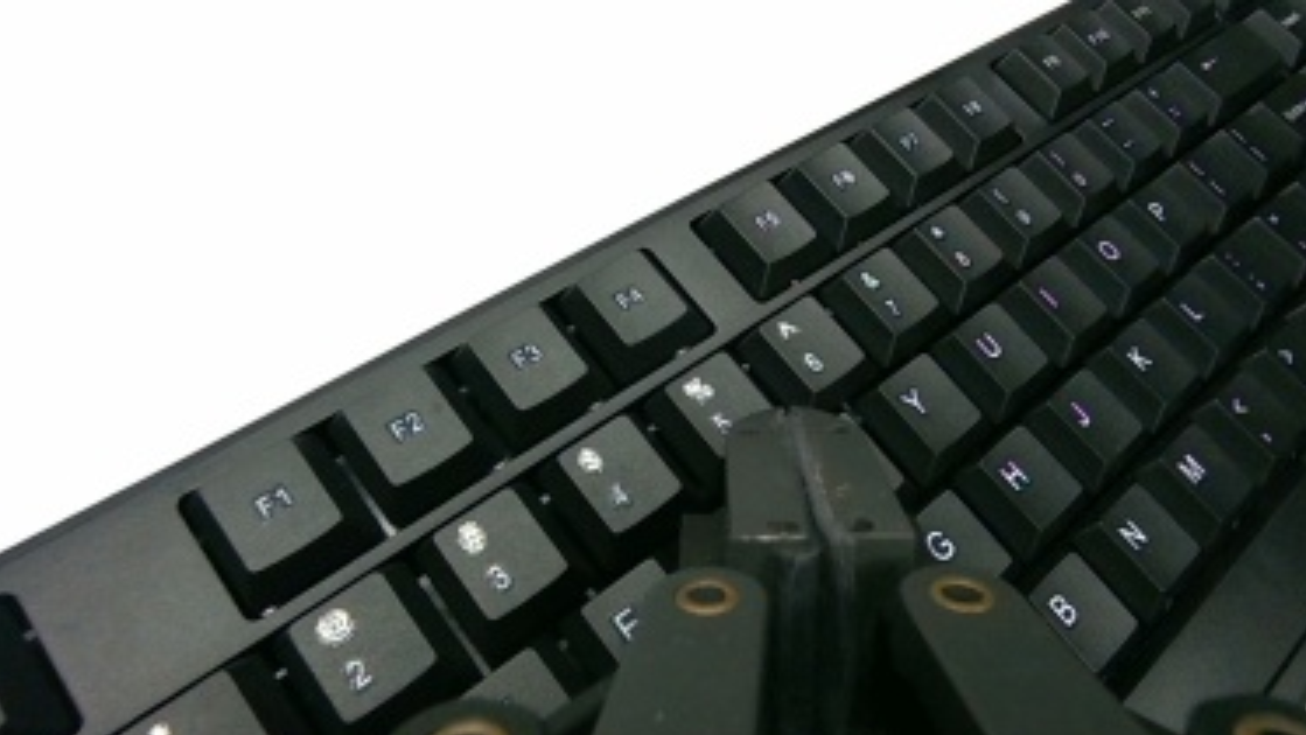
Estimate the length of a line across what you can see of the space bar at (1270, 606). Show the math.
True size ≈ 1.5 cm
Endpoints: (1226, 573), (1304, 632)
Apparent size = sqrt((1304 - 1226)^2 + (632 - 573)^2) = 98 px
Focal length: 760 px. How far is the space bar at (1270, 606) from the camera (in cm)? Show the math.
Depth = focal length * true size / apparent size = 760 * 1.5 / 98 = 11.6 cm
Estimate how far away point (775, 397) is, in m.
0.12
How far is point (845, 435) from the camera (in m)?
0.09
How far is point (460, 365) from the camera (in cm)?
11.1
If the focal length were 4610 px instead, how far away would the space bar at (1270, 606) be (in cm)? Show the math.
Depth = focal length * true size / apparent size = 4610 * 1.5 / 98 = 70.6 cm
